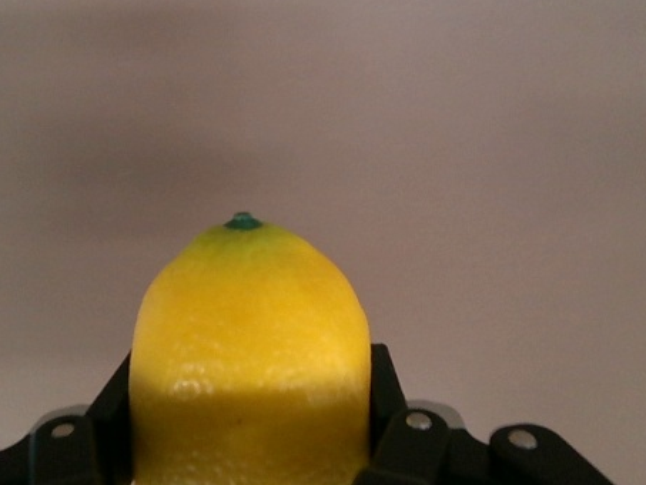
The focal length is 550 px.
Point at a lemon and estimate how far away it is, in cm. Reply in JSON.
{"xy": [251, 361], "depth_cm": 11.1}
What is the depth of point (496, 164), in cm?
41.8
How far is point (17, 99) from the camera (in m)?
0.390
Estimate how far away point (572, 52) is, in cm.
39.0
